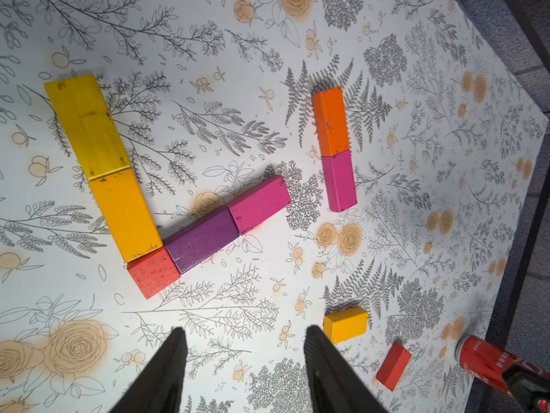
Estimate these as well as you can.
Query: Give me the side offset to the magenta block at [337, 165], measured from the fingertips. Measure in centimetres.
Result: Approximately 10.0 centimetres right.
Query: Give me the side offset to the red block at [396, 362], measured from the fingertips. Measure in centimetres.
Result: Approximately 23.0 centimetres right.
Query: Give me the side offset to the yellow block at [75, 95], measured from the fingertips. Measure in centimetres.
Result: Approximately 10.7 centimetres left.
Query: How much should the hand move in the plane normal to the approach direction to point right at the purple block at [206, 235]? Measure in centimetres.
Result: It's 3.1 centimetres left and 2.2 centimetres down in the gripper's frame.
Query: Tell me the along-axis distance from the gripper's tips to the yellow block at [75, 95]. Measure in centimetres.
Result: Around 10.0 centimetres forward.
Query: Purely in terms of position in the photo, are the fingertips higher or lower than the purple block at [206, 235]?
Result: In the photo, the fingertips appear lower than the purple block at [206, 235].
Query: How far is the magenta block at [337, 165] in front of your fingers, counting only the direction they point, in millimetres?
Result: The magenta block at [337, 165] is 175 millimetres ahead.
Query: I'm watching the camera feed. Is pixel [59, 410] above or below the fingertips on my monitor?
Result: Pixel [59, 410] appears below the fingertips in the photo.
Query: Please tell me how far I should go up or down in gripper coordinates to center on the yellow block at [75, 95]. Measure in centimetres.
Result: The gripper should go 8.0 centimetres up.
